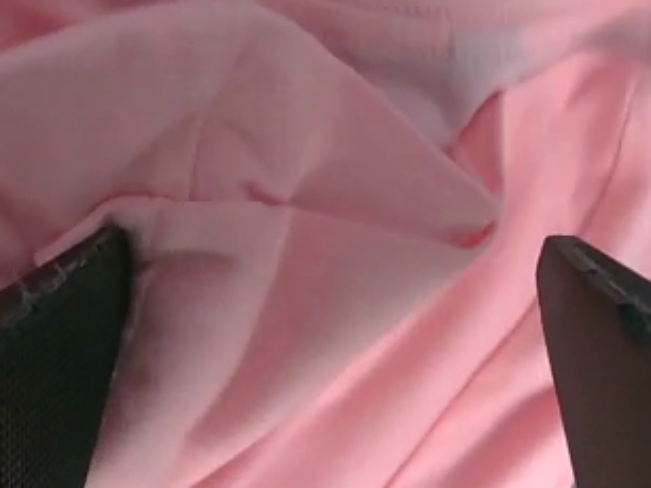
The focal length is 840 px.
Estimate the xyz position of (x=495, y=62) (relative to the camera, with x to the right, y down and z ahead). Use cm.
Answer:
(3.6, -3.8, 17.1)

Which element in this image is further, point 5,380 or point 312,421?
point 312,421

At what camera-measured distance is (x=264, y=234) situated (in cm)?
15.2

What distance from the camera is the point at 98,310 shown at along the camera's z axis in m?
0.13

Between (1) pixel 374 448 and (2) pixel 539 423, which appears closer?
(1) pixel 374 448

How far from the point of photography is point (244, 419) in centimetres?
15.8

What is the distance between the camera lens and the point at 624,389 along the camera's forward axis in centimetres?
10.5

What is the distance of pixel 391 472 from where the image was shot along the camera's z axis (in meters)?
0.20

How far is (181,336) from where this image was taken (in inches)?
5.89

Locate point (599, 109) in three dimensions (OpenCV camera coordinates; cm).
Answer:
(6.4, -3.1, 18.9)

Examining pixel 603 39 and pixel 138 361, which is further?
pixel 603 39

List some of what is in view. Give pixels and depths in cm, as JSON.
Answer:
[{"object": "pink shirt", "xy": [312, 270], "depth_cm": 15.8}]

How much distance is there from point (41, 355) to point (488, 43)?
10.7 cm

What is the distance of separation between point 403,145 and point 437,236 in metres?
0.02

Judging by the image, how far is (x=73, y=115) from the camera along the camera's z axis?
0.13 meters

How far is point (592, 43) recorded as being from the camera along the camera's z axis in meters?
0.18

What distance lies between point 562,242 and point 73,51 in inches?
3.29

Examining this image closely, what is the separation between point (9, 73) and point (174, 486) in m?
0.08
